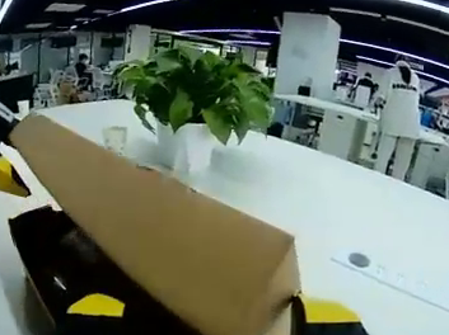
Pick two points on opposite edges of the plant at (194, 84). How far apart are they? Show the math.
True span ≈ 15.5 cm
Endpoints: (190, 123), (199, 53)
Span in pixels = √((199 - 190)² + (123 - 53)²) = 71 px
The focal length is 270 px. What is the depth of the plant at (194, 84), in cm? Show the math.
Depth = focal length · true span / span in pixels = 270 · 15.5 / 71 = 58.9 cm
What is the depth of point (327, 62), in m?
4.740
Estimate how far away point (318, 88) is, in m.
4.861
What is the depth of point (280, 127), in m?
3.846
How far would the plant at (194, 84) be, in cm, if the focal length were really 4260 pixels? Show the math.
Depth = focal length · true span / span in pixels = 4260 · 15.5 / 71 = 930.0 cm
